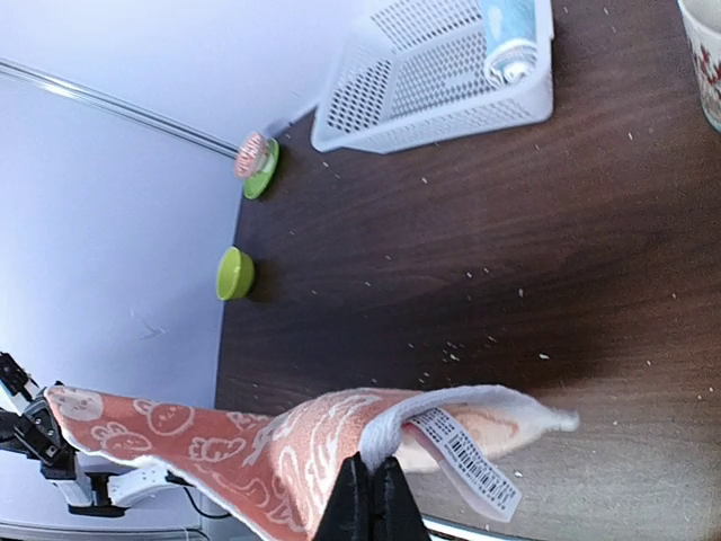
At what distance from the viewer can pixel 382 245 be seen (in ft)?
1.714

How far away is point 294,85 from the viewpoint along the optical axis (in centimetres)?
73.9

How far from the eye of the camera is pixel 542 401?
1.035 ft

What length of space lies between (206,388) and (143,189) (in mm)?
506

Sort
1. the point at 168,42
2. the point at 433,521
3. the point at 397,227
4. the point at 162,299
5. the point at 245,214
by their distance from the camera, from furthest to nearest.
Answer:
1. the point at 245,214
2. the point at 162,299
3. the point at 168,42
4. the point at 397,227
5. the point at 433,521

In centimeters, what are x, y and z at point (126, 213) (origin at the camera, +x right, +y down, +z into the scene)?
(-56.3, -12.9, 77.2)

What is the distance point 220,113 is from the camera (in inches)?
32.85

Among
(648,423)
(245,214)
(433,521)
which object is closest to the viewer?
(648,423)

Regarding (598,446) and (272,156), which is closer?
(598,446)

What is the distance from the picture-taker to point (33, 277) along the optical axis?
1.939 ft

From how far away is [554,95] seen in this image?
1.218 ft

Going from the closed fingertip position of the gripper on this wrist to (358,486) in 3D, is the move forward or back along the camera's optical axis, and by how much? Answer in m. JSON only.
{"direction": "back", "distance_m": 0.017}

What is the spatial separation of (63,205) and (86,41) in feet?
1.193

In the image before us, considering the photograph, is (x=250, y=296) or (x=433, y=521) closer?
(x=433, y=521)

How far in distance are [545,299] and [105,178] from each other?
91.7cm

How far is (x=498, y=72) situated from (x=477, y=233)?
19.3 centimetres

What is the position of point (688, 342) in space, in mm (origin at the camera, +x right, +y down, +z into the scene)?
(264, 60, 231)

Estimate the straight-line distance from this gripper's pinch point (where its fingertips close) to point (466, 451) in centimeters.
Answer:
2.7

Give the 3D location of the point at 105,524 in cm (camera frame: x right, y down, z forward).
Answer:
(-60.5, 59.4, 60.1)

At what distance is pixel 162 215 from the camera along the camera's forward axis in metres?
0.839

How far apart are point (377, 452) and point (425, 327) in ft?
1.178

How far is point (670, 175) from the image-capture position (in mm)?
266

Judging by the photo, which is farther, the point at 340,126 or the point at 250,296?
the point at 250,296

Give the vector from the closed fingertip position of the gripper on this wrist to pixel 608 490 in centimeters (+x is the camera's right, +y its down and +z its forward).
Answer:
(20.7, 13.7, 15.2)

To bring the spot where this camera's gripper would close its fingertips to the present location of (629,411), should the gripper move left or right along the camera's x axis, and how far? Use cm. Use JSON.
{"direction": "right", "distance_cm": 22.1}

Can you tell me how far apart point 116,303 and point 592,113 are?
3.010ft

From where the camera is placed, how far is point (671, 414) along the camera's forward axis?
22.6cm
